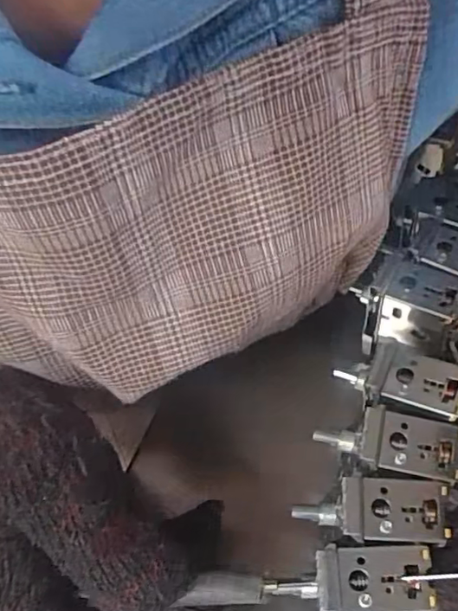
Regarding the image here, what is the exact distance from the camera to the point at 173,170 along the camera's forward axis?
173 millimetres

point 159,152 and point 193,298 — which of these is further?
point 193,298

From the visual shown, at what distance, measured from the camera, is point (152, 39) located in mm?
171

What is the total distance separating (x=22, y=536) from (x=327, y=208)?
0.148 metres

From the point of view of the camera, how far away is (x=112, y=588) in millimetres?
165

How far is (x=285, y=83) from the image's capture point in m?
0.175

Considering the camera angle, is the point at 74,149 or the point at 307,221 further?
the point at 307,221

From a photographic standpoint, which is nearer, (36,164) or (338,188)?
(36,164)

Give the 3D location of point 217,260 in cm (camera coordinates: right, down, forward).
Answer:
(-0.4, -1.4, 19.3)

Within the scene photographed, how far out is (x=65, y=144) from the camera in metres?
0.149

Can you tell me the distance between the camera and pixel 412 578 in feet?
0.573

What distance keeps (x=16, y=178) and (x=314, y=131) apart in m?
0.090

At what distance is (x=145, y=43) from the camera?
17.2 cm

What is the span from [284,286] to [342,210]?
3.2cm

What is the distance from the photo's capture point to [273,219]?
0.622 feet

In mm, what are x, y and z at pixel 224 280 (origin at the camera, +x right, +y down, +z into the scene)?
(-1, -8, 195)

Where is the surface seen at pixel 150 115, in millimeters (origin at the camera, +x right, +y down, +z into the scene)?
(-20, -49, 158)

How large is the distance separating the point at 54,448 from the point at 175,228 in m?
0.082

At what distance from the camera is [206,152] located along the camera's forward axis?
0.576 feet

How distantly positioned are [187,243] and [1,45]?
0.233 ft

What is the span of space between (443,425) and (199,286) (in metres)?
0.104

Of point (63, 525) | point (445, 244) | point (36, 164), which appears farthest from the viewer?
point (445, 244)

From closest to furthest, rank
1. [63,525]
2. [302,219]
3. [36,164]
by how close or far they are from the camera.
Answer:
1. [36,164]
2. [63,525]
3. [302,219]
